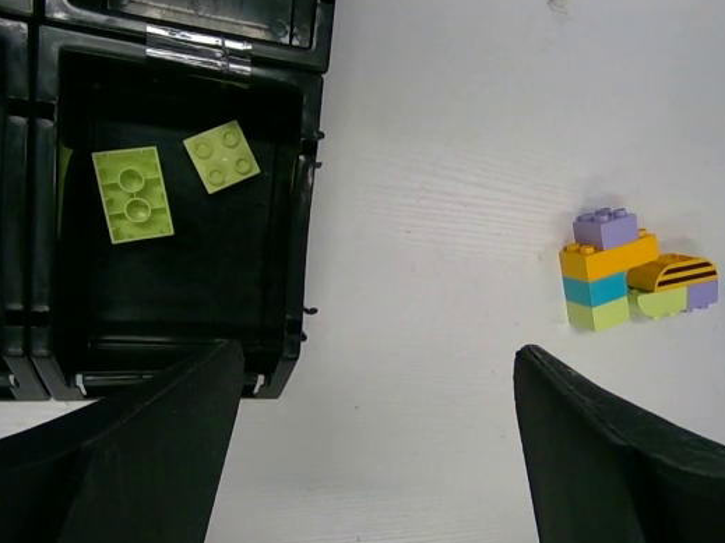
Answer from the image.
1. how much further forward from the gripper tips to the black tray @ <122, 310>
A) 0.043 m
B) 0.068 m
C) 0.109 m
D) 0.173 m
C)
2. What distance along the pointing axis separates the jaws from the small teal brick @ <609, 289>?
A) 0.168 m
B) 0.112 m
A)
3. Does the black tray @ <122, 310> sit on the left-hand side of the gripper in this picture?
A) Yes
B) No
A)
